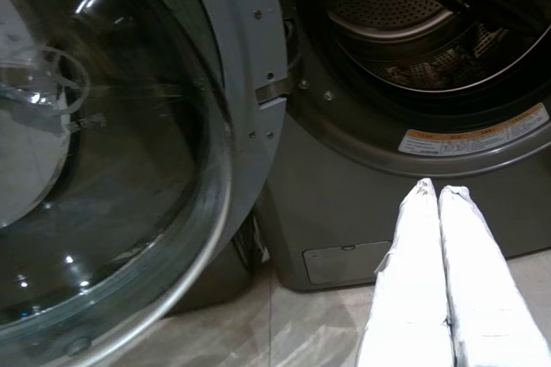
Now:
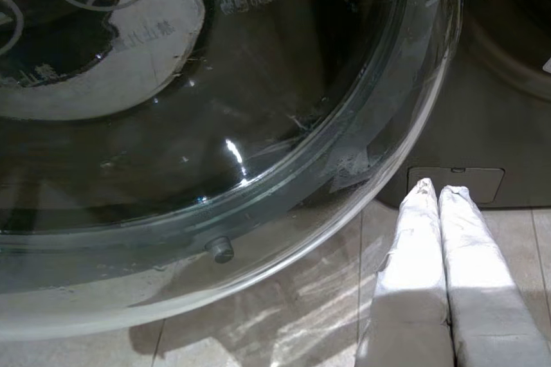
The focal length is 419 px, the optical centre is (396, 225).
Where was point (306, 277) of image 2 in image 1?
out of view
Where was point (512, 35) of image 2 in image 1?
[362, 126]
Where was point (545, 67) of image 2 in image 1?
[400, 149]
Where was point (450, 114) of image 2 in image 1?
[325, 197]
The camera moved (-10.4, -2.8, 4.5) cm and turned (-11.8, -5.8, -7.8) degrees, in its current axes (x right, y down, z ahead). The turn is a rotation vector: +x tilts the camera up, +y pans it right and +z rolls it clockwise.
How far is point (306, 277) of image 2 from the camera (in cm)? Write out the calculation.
Same point in image 1: out of view, so can't triangulate
Estimated depth: about 75.9 cm
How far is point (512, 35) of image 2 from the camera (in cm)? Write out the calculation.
Same point in image 1: (362, 126)
Lens distortion: small
Corrected for the turn = (362, 126) rotated by (11.8, 5.8, 7.8) degrees = (424, 28)
Parallax in x = 424 - 512 = -88 px
Pixels from centre = 424 - 396 = 28 px
Depth = (focal length * move right - pixels from centre * move ahead) / parallax = (419 * (-10.4) - 28 * 4.5) / (-88) = (-4357.6 - 126) / (-88) = -4483.6 / (-88) = 51.0 cm
